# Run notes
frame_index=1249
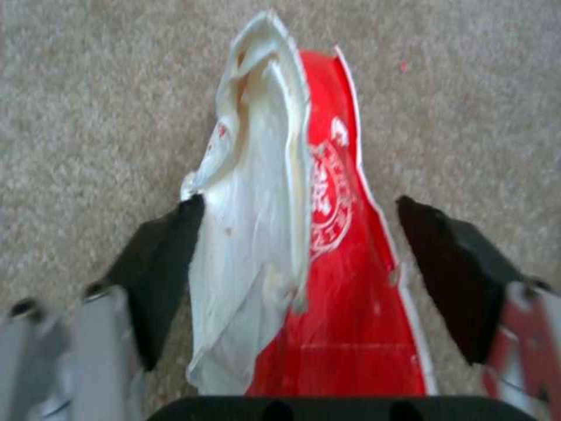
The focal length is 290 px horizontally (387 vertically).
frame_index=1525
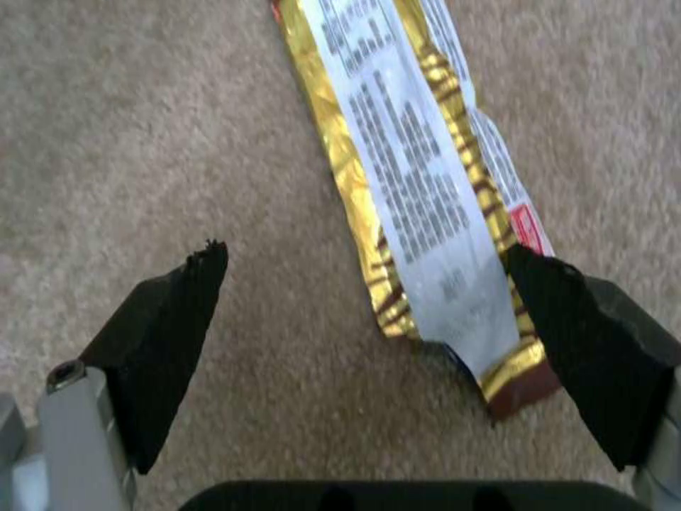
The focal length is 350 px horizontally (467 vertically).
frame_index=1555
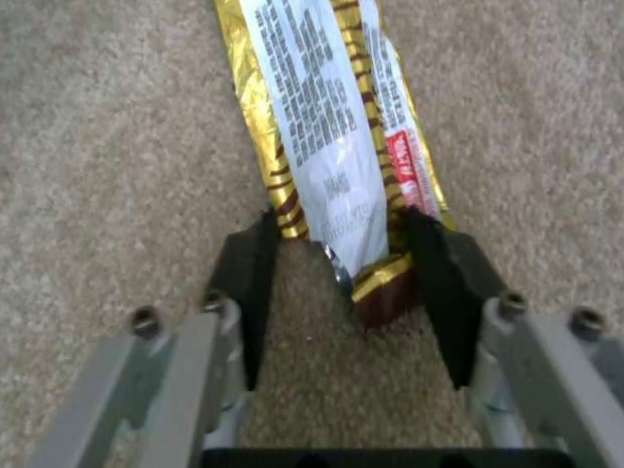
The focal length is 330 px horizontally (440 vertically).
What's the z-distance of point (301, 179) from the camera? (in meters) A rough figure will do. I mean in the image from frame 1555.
0.12 m.
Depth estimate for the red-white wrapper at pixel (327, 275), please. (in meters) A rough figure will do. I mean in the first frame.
0.11 m.
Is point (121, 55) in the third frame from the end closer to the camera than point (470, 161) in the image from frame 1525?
No.
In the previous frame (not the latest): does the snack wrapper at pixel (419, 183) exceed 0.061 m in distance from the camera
Yes.
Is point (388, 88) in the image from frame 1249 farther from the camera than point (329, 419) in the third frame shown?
Yes.
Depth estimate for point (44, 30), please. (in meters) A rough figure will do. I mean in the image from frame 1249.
0.15 m.
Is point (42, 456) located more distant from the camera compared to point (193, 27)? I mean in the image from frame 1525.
No.
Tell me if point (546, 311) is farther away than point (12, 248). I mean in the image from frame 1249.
No.
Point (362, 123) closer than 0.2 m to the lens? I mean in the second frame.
Yes.
